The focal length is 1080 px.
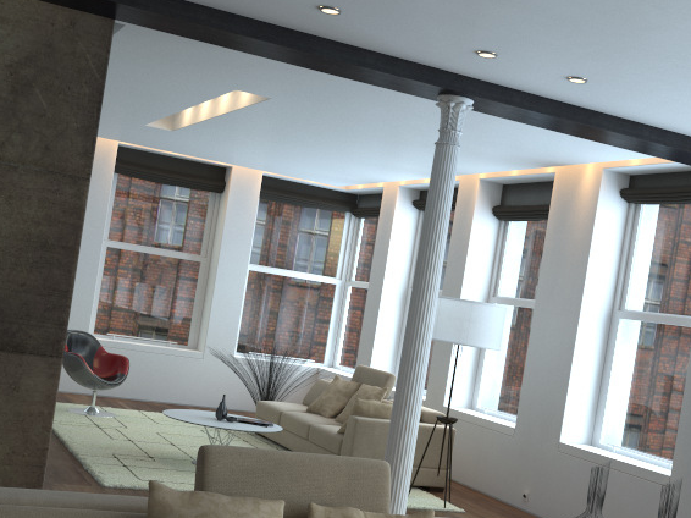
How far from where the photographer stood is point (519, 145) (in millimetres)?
8649

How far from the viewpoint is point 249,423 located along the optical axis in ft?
30.0

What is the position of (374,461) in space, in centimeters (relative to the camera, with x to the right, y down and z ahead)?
(11, 80, 427)

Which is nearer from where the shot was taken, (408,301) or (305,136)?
(305,136)

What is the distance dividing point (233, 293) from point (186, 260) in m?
0.73

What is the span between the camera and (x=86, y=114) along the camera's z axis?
606 centimetres

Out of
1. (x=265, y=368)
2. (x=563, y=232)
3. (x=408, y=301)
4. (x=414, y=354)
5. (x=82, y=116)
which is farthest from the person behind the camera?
(x=265, y=368)

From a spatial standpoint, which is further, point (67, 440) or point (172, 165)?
point (172, 165)

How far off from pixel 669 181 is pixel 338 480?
5487 millimetres

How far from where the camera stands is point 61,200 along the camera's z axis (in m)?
6.02

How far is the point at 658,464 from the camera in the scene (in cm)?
833

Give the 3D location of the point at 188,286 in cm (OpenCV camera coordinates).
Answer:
(-197, 35, 1362)

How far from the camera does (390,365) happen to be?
12.7 metres

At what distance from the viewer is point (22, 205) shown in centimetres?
594

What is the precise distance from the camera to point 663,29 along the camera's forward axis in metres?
4.96

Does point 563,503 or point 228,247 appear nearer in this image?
point 563,503

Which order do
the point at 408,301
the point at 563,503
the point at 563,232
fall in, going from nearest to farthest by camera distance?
the point at 563,503
the point at 563,232
the point at 408,301

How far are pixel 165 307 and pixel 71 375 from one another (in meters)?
2.62

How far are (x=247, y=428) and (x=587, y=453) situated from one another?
278 cm

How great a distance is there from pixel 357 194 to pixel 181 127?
4102 mm

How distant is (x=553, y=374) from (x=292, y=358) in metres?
5.49

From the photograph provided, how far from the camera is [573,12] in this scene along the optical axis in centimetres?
493

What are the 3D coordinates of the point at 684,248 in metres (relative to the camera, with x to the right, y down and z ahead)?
(2.69, -0.08, 8.56)
